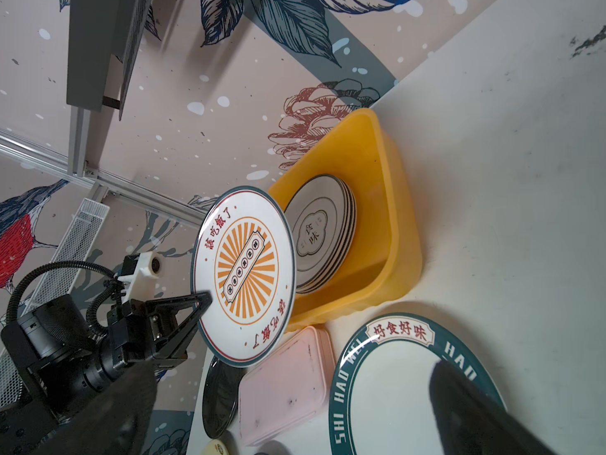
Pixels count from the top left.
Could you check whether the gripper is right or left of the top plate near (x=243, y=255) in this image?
Right.
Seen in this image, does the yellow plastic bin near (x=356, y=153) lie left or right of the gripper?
Right.
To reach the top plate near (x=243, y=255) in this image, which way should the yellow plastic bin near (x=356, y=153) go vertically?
Down.
